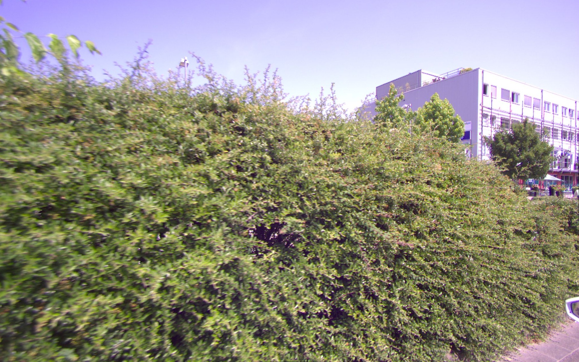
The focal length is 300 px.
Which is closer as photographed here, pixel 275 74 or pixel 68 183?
pixel 68 183

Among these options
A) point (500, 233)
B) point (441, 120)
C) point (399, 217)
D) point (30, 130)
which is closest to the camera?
point (30, 130)

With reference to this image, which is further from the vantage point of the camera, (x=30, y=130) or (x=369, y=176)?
(x=369, y=176)

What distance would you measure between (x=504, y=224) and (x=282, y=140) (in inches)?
86.2

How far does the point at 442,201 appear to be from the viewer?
222 cm

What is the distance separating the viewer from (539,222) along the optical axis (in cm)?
312

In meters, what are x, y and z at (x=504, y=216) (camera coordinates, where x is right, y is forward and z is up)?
(2.00, 2.79, -0.30)

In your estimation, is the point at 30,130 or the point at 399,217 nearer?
the point at 30,130

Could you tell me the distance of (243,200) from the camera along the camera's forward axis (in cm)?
147

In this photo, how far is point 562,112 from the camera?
45104 mm

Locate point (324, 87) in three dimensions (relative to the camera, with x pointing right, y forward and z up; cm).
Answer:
(27, 244, 76)

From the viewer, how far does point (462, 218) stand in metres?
2.40

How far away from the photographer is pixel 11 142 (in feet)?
4.22

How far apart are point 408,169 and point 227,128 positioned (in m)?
1.33

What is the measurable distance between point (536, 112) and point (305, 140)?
52.4 metres

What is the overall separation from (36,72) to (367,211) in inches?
86.5

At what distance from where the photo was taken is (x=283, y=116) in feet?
6.72

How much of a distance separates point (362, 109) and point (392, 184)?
56cm

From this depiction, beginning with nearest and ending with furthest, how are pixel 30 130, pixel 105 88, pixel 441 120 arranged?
pixel 30 130
pixel 105 88
pixel 441 120

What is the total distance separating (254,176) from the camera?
67.4 inches

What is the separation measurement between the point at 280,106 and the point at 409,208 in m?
1.20

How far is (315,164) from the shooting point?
1.92 m

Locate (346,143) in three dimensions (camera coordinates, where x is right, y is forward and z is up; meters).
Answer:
(0.39, 2.12, 0.27)
